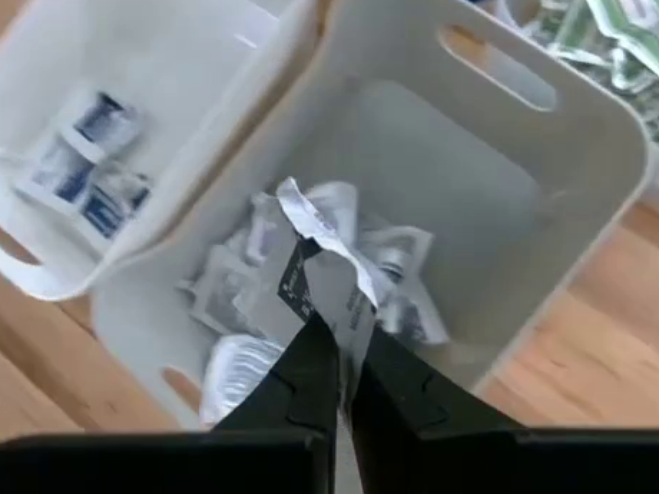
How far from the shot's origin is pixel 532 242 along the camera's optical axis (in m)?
0.24

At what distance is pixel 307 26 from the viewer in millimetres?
205

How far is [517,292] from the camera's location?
8.81 inches

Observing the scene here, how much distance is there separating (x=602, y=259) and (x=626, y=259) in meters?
0.01

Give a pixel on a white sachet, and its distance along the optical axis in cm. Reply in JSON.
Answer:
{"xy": [320, 258], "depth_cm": 10.3}

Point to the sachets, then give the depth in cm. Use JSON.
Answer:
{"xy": [90, 163], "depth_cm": 26.5}

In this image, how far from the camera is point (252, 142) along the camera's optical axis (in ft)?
0.69

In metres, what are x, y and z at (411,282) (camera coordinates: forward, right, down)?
(0.236, 0.041, 0.018)

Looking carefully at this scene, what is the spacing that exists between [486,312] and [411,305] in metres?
0.04

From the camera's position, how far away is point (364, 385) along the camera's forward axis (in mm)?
79

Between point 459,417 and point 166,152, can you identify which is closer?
point 459,417

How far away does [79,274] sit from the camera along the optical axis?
0.775 ft

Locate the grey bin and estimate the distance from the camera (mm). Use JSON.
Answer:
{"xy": [578, 151], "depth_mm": 203}

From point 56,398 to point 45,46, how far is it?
0.20 m

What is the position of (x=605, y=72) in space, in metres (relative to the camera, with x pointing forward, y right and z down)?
(0.212, 0.121, -0.077)

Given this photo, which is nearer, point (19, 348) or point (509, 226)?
point (509, 226)

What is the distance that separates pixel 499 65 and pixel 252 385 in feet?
0.58

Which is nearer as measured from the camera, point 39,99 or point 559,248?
point 559,248

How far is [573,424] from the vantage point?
0.23 metres

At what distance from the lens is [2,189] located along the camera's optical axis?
0.854ft
